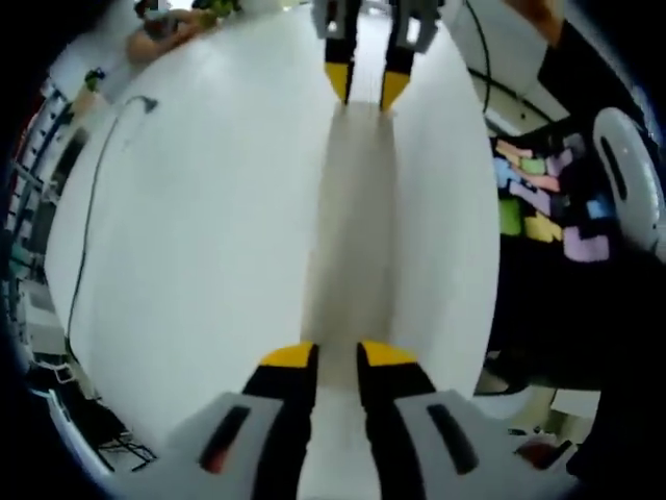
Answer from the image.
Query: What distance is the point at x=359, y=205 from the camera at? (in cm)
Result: Depth: 15.2 cm.
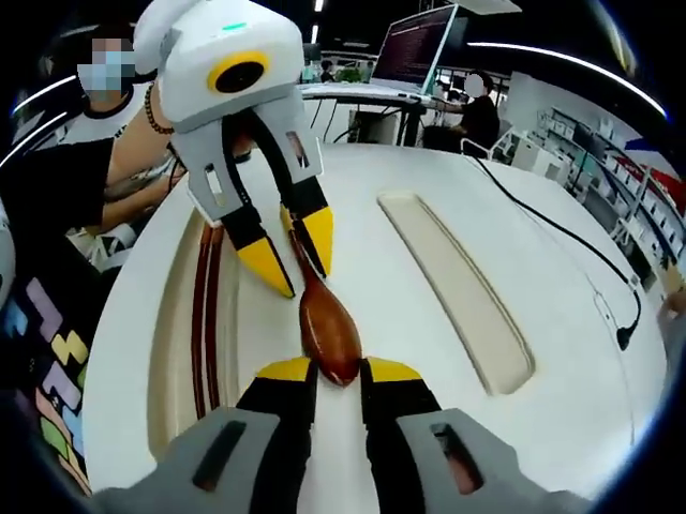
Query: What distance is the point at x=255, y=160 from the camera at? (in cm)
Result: Depth: 33.9 cm.
